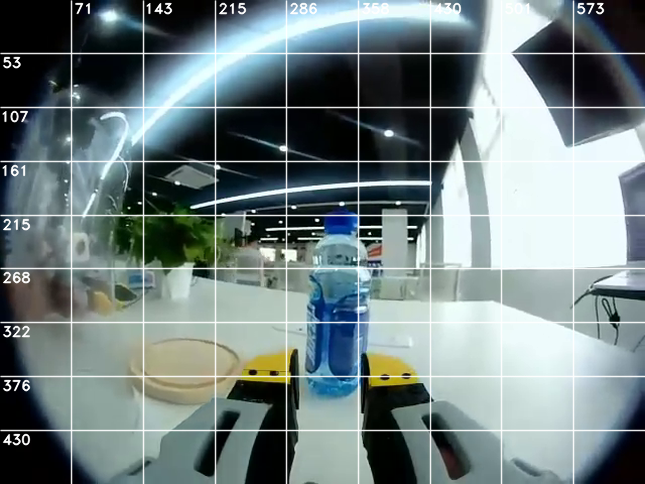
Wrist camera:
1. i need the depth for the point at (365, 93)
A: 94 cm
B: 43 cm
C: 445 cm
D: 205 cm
D
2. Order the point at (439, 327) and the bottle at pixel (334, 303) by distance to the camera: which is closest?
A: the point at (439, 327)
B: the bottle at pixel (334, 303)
B
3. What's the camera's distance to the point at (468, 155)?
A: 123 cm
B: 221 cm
B
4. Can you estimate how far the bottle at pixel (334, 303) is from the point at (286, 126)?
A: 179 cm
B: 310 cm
B
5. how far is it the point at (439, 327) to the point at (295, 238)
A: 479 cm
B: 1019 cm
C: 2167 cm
A
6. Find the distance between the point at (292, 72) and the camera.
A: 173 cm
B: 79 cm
A
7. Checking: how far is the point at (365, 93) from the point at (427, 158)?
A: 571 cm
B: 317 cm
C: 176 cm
C
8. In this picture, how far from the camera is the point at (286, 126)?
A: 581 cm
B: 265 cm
B
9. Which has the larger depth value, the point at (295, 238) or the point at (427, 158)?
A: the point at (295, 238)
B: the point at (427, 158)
A
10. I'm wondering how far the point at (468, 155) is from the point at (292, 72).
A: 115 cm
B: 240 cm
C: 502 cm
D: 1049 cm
B
